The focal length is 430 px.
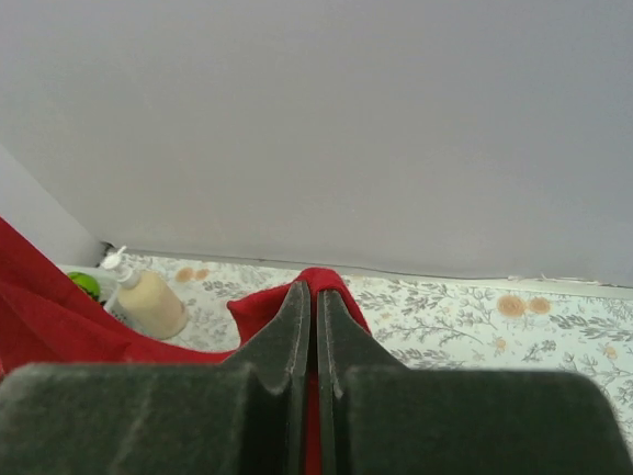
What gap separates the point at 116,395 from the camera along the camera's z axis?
33 millimetres

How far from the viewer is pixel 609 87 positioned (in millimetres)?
435

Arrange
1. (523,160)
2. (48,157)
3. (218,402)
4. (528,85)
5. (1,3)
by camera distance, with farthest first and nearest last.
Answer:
(48,157)
(1,3)
(523,160)
(528,85)
(218,402)

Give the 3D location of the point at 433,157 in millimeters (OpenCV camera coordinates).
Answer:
(155, -106, 567)

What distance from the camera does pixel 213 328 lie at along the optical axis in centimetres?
77.3

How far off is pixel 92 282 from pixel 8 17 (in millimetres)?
424

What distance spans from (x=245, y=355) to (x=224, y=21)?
1.679ft

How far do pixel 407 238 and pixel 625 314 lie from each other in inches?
12.86

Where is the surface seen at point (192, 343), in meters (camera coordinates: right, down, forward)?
(-0.219, 0.188, 0.762)

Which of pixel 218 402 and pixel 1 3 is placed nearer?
pixel 218 402

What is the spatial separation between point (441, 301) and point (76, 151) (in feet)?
2.277

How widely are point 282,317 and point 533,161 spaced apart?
51.7 cm

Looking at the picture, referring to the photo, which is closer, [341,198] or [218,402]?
[218,402]

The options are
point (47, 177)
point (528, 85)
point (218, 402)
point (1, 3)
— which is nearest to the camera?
point (218, 402)

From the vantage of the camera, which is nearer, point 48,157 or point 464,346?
point 464,346

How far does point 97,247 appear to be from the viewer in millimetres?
1034

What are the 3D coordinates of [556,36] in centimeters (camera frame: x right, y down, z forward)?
(23.4, -19.6, 41.3)

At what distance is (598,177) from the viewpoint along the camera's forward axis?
20.40 inches

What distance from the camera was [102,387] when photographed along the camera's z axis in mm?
33

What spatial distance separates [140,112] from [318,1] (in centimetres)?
34.4

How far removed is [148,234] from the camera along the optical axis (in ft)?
3.085

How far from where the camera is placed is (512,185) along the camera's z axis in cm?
56.7

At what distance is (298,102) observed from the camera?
1.845ft
